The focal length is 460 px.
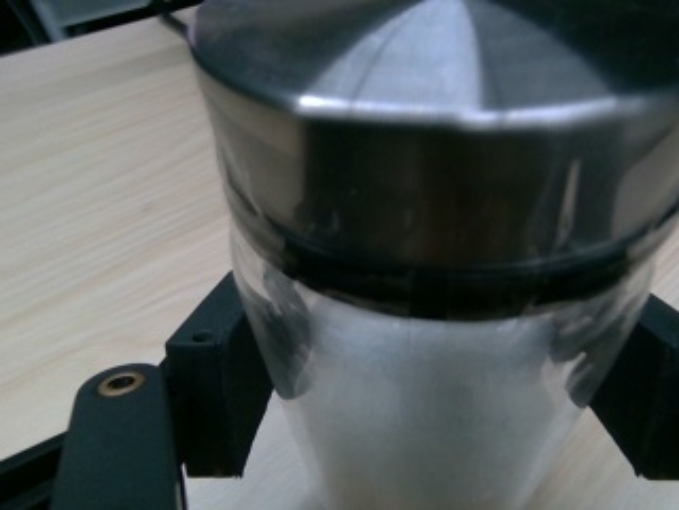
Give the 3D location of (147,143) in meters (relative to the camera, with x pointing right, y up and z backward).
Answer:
(-0.122, 0.072, -0.307)

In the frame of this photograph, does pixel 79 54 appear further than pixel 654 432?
Yes

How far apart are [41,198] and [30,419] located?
0.148 meters

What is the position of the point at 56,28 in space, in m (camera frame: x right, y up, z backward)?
(-0.944, 0.758, -1.629)

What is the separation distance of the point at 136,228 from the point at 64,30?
1891mm

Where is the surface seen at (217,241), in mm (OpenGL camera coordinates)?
(-59, 7, -230)

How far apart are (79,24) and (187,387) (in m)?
2.071

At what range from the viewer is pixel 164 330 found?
0.194 meters

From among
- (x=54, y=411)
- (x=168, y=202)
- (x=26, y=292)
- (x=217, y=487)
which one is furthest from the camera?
(x=168, y=202)

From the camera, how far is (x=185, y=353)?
2.83 inches

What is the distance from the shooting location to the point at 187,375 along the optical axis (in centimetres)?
7.3

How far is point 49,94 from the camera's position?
36.9 cm

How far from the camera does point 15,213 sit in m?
0.266

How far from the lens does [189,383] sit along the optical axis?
7.3 centimetres

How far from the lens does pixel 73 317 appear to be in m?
0.205

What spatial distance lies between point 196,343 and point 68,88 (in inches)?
15.08

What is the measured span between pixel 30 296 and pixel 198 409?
0.602ft

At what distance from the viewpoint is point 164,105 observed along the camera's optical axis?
34.4 centimetres

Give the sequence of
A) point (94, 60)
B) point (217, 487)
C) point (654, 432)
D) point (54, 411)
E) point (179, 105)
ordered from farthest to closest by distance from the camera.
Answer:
point (94, 60) > point (179, 105) > point (54, 411) > point (217, 487) > point (654, 432)

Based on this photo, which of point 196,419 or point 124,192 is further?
point 124,192

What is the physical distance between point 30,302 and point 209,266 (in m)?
0.077

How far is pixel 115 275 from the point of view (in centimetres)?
22.1

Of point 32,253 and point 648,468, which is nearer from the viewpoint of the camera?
point 648,468
